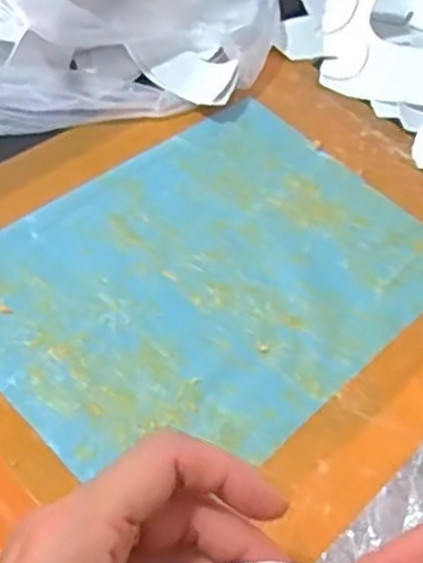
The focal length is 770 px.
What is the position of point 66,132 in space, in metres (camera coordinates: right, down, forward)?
(-0.086, -0.088, 0.448)

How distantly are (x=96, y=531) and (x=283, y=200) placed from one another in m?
0.26

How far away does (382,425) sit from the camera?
35.8cm

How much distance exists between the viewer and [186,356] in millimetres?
363

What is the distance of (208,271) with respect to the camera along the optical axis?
0.40 m

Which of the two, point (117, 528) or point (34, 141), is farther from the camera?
point (34, 141)

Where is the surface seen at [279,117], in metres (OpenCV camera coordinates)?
(0.041, -0.102, 0.484)

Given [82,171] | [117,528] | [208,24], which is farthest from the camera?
[208,24]

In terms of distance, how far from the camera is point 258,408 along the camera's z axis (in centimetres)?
35.2

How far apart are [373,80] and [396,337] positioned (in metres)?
0.20

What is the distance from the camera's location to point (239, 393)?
355mm

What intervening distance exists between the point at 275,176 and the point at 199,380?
0.15 meters

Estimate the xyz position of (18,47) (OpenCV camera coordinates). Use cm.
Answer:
(-11.5, -14.0, 44.9)

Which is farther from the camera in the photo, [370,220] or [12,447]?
[370,220]

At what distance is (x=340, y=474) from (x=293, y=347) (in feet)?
0.22

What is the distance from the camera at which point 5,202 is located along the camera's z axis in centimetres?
40.9

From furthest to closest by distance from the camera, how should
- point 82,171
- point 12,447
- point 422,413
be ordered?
point 82,171, point 422,413, point 12,447

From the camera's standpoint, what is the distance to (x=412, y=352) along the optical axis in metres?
0.39

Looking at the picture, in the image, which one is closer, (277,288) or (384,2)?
(277,288)

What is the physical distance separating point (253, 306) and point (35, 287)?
109 millimetres

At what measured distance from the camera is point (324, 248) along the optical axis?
0.42 meters

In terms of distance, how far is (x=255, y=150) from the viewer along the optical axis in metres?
0.46

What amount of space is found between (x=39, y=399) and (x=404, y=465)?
0.529ft
